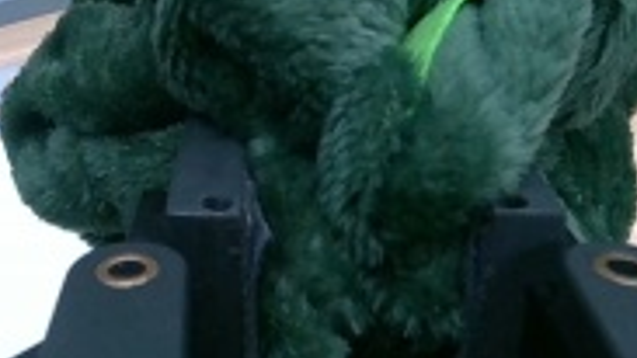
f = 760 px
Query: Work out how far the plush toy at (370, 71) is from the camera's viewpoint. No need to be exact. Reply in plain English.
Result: It's 3 in away.
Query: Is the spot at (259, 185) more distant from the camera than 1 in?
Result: yes
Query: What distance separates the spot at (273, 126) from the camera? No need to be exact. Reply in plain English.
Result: The camera is 3 in from the spot at (273, 126).
